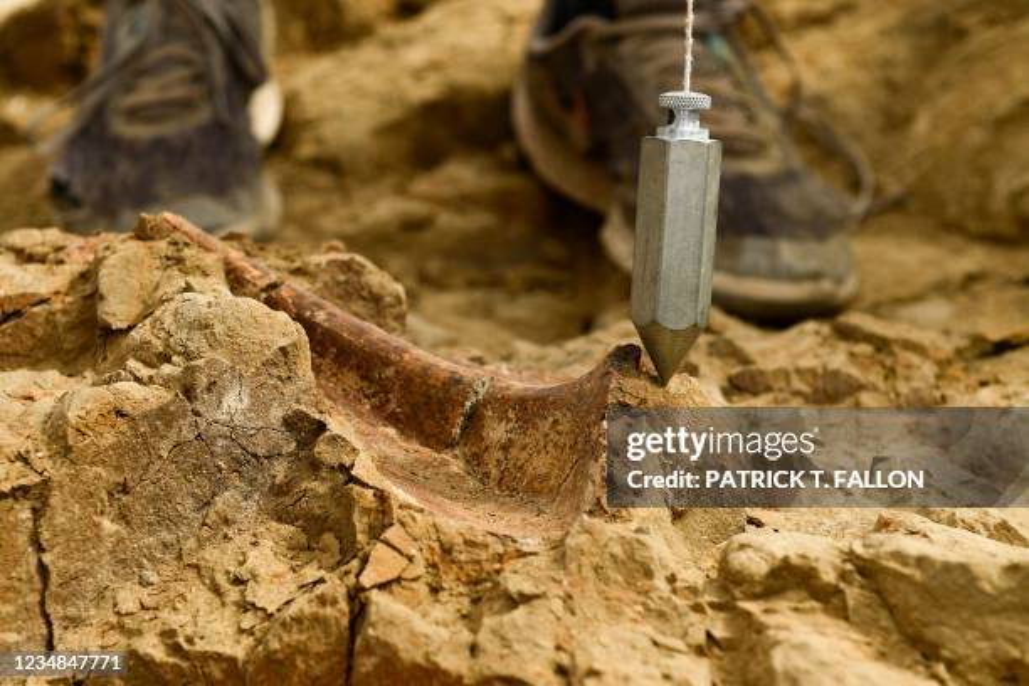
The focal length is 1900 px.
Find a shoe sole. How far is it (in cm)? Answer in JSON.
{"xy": [622, 236], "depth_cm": 99.5}
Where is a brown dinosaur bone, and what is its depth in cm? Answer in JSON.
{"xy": [444, 411], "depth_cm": 66.7}
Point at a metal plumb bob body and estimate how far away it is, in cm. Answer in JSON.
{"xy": [676, 232], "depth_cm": 61.3}
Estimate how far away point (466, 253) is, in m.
1.079
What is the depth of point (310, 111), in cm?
116.7
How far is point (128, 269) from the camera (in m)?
0.693
